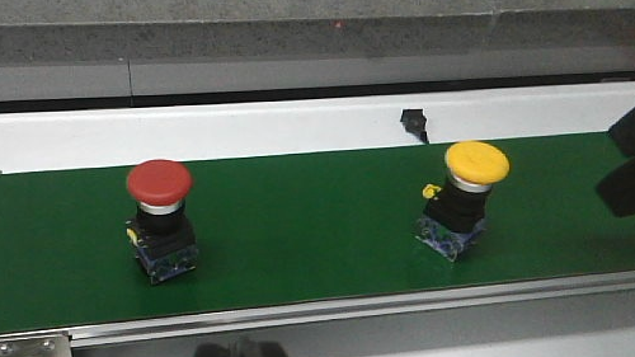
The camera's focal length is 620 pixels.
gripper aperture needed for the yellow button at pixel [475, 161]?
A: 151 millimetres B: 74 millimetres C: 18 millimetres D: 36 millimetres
D
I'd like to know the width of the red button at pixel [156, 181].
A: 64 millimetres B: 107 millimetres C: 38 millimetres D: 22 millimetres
C
